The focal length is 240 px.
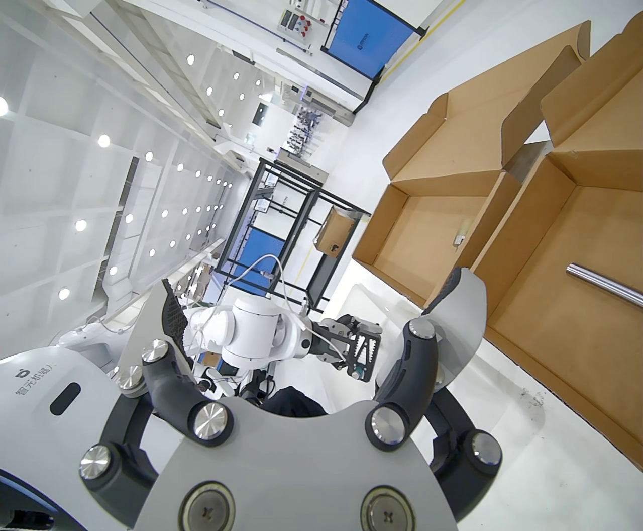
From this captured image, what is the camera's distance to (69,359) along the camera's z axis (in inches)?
16.98

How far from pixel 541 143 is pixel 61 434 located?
0.810 m

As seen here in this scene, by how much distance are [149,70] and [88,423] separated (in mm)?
4974

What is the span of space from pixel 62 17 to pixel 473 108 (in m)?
4.258

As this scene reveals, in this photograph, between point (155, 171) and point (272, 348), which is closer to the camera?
point (272, 348)

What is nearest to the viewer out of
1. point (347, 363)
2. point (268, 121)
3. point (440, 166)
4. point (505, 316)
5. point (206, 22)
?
point (505, 316)

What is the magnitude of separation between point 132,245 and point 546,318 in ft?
18.495

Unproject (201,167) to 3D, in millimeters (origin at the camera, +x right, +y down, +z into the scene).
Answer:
(-2459, -2043, 5564)

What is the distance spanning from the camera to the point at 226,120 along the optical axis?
5.455 metres

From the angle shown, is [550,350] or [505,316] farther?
[505,316]

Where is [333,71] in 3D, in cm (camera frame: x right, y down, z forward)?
(42.7, -292.7, 369.5)

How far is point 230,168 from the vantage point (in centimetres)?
602.0

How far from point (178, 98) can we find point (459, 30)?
4.496 meters

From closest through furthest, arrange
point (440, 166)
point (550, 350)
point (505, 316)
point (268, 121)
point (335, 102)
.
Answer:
1. point (550, 350)
2. point (505, 316)
3. point (440, 166)
4. point (335, 102)
5. point (268, 121)

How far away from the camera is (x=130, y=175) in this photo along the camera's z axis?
4.138 m

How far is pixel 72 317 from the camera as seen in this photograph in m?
3.784

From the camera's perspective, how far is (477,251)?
31.6 cm

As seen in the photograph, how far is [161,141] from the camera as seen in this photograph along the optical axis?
4412 millimetres

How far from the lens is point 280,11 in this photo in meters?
3.178

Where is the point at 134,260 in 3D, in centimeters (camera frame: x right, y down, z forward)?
(-337.6, 9.3, 468.7)

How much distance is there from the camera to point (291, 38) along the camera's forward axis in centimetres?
337.1

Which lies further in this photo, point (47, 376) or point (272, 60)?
point (272, 60)

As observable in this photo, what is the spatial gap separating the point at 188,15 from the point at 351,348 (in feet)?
15.536
